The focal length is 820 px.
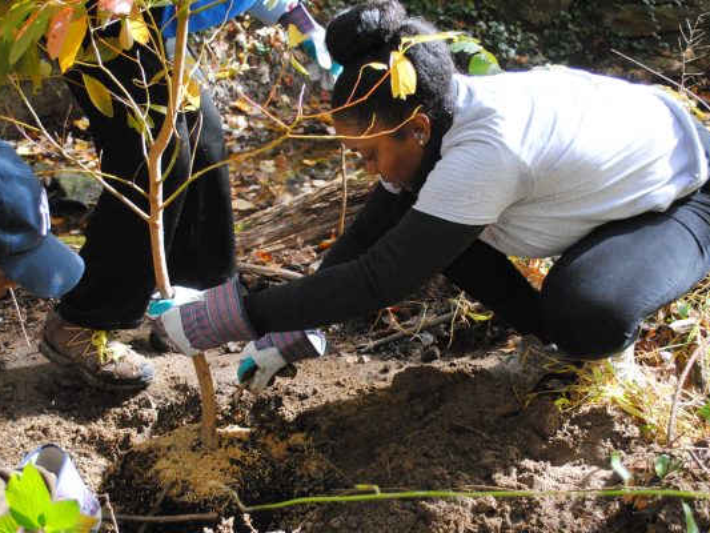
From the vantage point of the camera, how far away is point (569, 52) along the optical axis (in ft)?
19.7

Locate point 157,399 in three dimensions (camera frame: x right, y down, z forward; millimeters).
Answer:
(-585, 394, 2445)

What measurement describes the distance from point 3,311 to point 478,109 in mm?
1899

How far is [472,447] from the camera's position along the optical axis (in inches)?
82.1

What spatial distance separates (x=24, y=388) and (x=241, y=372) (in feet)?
2.43

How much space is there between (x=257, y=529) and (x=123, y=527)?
340 millimetres

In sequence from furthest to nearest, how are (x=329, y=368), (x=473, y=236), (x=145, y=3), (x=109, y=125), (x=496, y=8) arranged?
1. (x=496, y=8)
2. (x=329, y=368)
3. (x=109, y=125)
4. (x=473, y=236)
5. (x=145, y=3)

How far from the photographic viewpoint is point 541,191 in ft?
6.41

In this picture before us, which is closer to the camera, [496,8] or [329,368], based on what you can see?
[329,368]

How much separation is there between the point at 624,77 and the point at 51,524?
5339 millimetres

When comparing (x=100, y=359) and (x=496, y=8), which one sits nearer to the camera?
(x=100, y=359)

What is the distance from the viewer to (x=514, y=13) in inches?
237

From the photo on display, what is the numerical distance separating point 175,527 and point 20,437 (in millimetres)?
537

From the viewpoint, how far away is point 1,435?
7.42 ft

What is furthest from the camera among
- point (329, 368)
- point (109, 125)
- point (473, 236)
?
point (329, 368)

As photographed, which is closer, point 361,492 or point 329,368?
point 361,492

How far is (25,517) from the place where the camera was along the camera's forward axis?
1063 mm

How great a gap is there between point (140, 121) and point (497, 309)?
1.17 m

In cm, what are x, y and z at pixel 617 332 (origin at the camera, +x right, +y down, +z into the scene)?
(64, 16, 198)

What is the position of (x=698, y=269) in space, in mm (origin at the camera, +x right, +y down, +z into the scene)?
(891, 9, 2099)

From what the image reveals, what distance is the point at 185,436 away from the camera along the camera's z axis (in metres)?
2.27

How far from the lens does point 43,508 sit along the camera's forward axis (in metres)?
1.06

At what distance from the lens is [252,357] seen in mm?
2195
